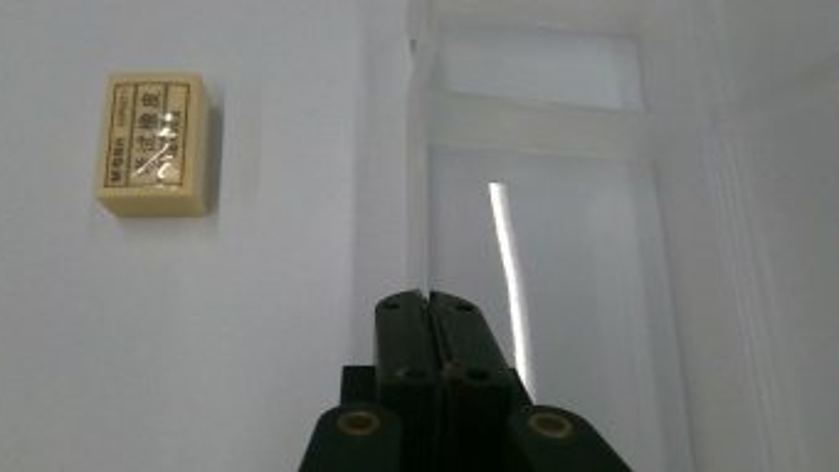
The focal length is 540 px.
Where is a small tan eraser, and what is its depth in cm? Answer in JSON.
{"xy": [154, 122], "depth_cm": 12.6}
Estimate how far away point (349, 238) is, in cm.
13.4
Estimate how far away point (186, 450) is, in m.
0.119
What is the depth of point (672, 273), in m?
0.136
